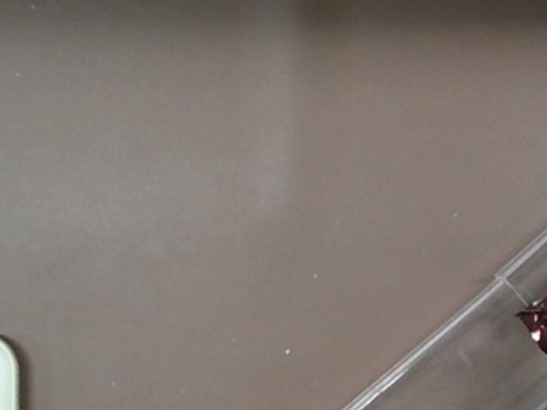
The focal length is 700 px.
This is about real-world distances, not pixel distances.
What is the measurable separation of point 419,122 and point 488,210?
0.313 feet

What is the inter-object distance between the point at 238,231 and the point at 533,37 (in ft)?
0.99

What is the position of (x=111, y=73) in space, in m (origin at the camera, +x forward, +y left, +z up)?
(0.630, 0.132, 0.109)

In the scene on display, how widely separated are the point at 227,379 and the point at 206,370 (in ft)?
0.06

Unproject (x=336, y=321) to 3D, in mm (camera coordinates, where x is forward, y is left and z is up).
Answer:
(581, -52, -97)

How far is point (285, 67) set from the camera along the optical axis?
2.009 feet

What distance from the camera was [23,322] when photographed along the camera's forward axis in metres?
0.61

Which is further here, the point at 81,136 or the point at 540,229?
the point at 81,136

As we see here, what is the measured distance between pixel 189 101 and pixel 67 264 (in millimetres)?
169

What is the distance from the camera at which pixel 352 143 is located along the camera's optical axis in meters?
0.60

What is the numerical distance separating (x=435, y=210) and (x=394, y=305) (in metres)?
0.09

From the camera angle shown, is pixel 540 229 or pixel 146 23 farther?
pixel 146 23

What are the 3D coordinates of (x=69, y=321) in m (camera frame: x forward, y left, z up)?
(0.610, 0.166, -0.098)

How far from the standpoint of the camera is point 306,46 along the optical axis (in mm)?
612

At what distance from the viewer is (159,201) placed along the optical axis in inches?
24.05

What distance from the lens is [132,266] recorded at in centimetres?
60.7

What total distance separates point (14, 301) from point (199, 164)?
0.617ft

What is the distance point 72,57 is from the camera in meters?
0.64

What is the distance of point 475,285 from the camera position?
57.0 cm

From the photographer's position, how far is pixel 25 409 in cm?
60.7
